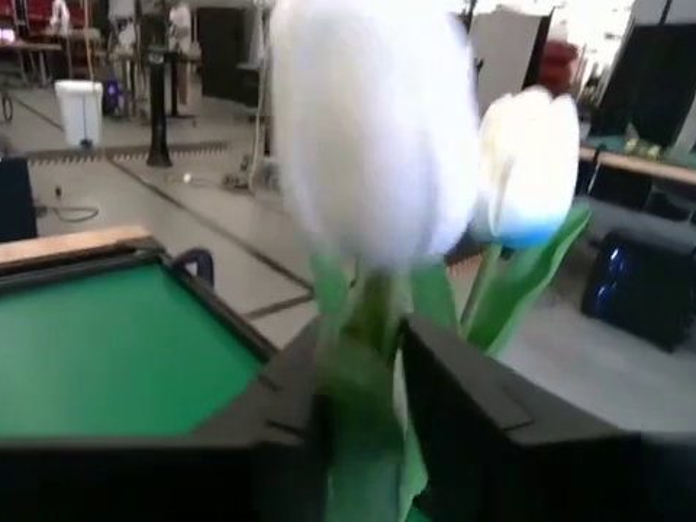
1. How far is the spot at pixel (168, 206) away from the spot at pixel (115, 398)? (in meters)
3.15 metres
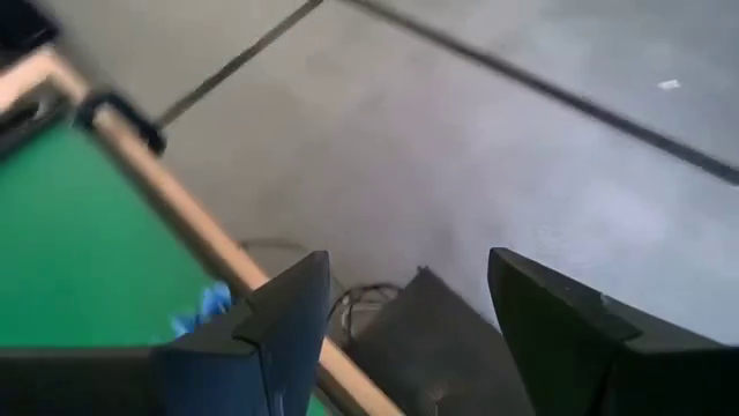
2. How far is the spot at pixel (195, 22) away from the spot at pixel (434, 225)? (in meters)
1.74 metres
